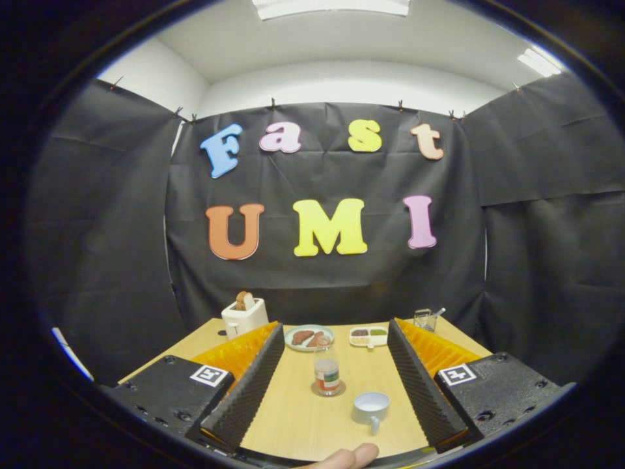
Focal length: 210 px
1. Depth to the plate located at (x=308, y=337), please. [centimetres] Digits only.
76.4
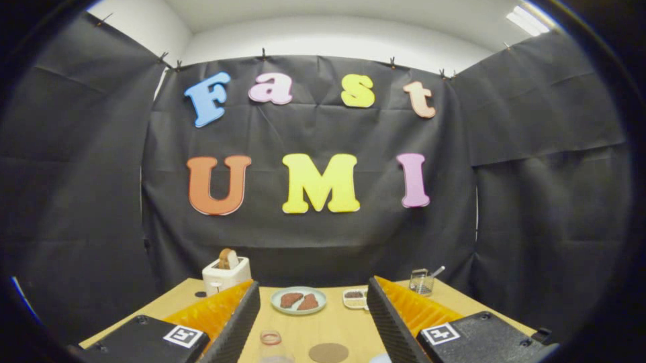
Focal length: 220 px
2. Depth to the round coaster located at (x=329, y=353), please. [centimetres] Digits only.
34.7
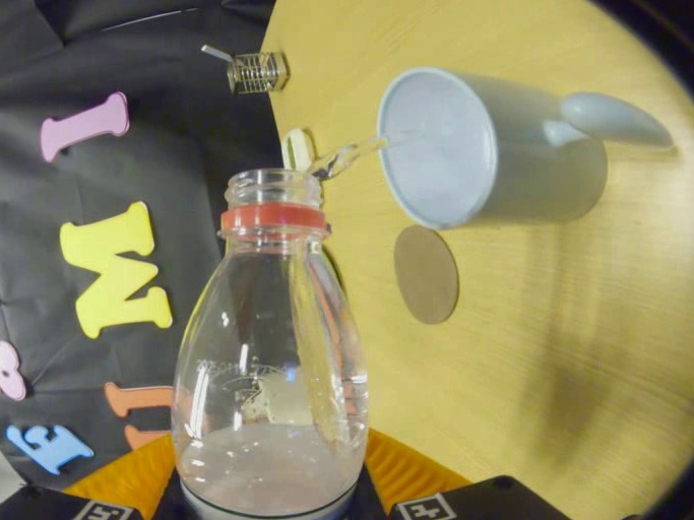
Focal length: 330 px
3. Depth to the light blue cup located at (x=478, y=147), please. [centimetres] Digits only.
10.6
